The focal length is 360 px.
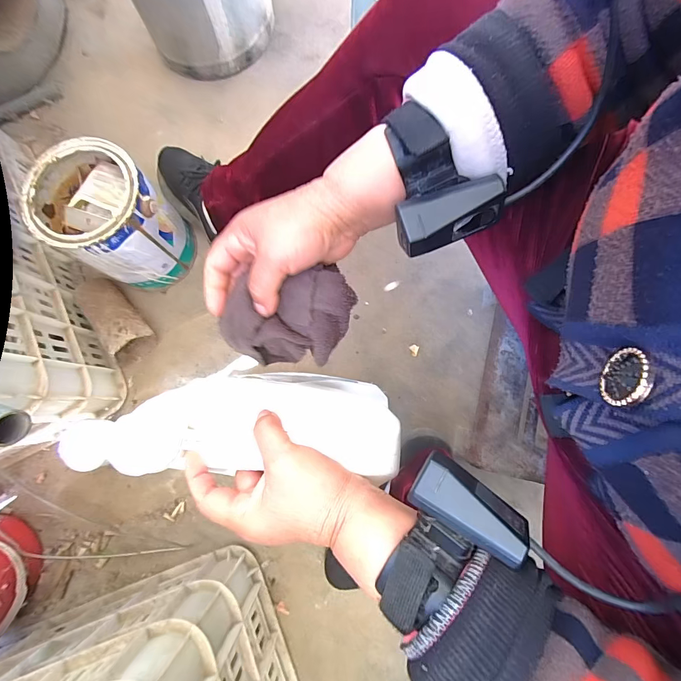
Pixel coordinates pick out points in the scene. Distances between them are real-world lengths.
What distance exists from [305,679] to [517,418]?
441mm

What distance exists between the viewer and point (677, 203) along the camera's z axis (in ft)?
0.422

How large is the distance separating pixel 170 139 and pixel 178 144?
0.63 inches

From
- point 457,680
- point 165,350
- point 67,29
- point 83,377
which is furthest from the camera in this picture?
point 67,29

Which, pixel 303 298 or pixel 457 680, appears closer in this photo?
pixel 457 680

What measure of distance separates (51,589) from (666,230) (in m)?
0.751

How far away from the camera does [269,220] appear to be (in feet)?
0.805

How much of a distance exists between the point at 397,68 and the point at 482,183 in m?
0.149

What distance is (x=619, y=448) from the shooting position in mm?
165

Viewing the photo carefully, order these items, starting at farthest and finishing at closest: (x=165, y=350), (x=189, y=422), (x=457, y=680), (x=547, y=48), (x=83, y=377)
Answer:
(x=165, y=350) > (x=83, y=377) > (x=189, y=422) > (x=547, y=48) > (x=457, y=680)

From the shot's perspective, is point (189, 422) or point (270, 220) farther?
point (189, 422)

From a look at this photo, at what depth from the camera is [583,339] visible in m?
0.178

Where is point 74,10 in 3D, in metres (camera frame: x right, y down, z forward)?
(-0.514, -0.637, 0.704)

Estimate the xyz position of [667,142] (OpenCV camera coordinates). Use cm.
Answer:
(11.9, -7.2, 13.3)

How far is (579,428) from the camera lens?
0.183m

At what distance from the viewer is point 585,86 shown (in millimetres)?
210

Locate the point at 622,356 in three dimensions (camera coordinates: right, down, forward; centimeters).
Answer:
(11.9, 0.7, 15.3)

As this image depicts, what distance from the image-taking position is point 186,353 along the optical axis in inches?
22.58

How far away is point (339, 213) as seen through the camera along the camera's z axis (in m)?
0.247

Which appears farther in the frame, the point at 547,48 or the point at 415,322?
the point at 415,322

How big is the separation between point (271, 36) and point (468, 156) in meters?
0.652

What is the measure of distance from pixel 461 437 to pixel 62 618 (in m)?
0.605

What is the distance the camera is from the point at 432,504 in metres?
0.219
